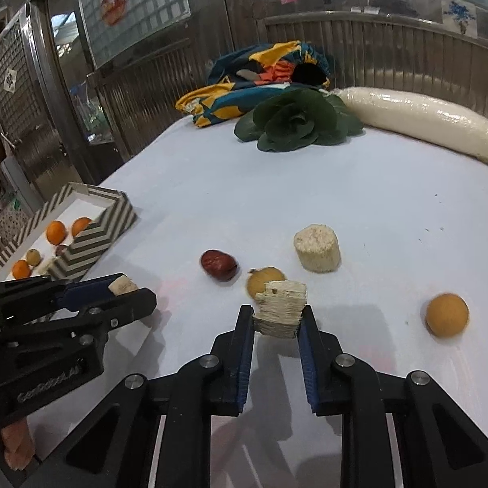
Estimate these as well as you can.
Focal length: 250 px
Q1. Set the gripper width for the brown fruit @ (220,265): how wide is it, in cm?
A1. ~1.8 cm

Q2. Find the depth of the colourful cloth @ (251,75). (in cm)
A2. ~45.2 cm

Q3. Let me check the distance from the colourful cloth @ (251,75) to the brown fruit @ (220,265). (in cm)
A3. ~49.5 cm

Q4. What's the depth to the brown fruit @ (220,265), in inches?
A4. ~6.4 in

